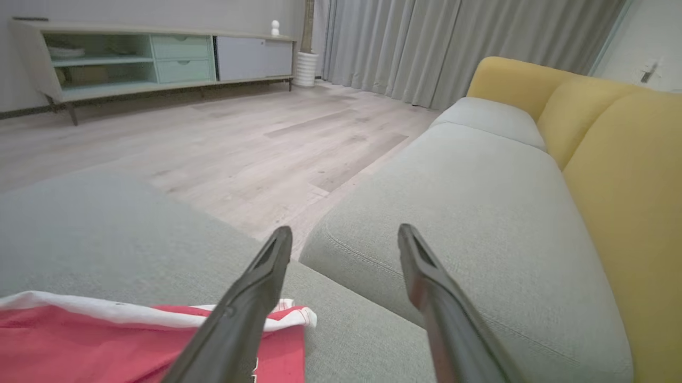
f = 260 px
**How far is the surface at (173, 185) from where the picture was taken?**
110.7 cm.

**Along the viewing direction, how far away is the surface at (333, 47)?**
345.1 cm.

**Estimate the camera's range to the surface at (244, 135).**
165.4 cm.

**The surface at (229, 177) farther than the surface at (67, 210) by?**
84.7 cm.

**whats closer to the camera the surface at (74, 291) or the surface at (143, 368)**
The surface at (143, 368).

